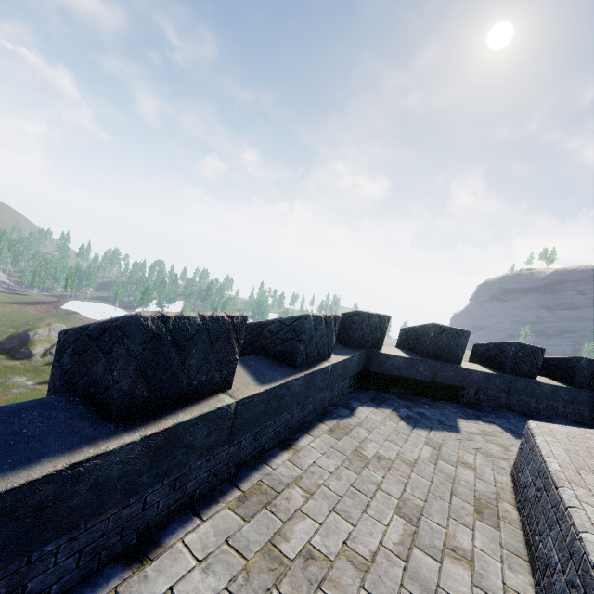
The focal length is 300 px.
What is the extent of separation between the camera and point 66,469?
187 centimetres

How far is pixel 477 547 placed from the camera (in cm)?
341

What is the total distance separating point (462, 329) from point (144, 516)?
869 cm

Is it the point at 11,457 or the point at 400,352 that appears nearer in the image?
the point at 11,457

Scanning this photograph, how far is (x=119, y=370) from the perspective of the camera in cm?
237

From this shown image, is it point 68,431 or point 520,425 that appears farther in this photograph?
point 520,425

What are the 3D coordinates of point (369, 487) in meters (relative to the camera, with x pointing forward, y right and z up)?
(3.99, 0.98, -2.56)

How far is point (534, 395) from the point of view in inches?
362

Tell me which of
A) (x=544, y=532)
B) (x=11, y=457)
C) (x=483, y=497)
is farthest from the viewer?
(x=483, y=497)

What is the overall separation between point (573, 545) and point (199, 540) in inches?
130

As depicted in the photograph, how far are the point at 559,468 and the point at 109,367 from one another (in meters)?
5.07

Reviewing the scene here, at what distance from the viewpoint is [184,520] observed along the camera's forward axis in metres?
2.87

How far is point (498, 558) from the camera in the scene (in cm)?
333

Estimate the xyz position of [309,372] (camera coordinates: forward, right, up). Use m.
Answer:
(4.80, 0.20, -1.22)

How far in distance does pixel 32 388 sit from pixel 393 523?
68.0 m

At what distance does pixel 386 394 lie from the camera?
307 inches

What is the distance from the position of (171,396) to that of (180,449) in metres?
0.47

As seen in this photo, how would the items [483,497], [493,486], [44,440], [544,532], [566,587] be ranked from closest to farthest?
[44,440]
[566,587]
[544,532]
[483,497]
[493,486]

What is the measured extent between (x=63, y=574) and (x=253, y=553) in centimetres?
145

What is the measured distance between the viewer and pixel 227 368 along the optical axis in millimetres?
3355

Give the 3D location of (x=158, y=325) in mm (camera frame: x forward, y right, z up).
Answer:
(2465, -1152, -235)

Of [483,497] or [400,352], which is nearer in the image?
[483,497]

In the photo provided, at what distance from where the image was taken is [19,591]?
5.98ft
